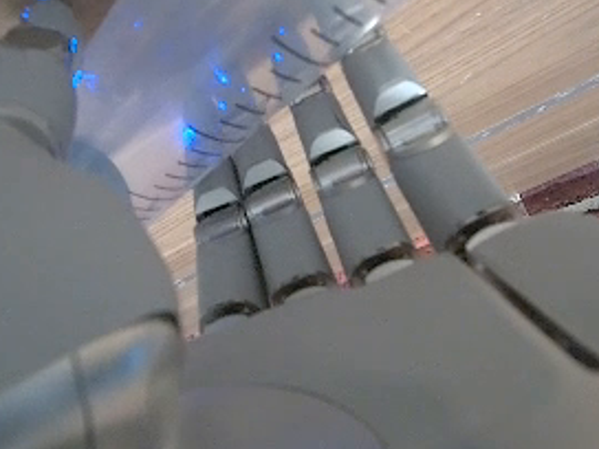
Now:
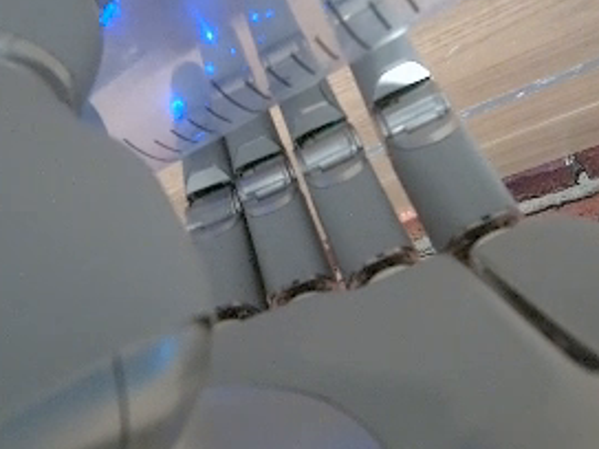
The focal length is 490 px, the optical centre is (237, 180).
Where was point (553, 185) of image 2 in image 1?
[589, 190]
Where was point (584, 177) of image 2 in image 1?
out of view
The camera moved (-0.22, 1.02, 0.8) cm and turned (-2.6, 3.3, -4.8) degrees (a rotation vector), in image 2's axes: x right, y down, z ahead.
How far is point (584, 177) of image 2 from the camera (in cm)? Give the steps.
Same point in image 1: out of view, so can't triangulate
Depth by eye ~ 52.4 cm
